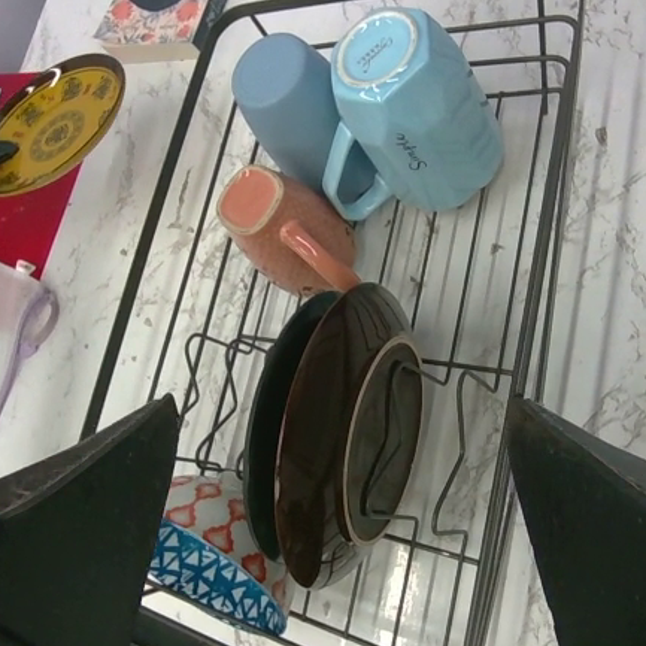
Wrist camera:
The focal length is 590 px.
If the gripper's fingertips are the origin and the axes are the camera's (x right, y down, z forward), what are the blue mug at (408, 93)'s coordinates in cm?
3.3, -14.4, 15.0

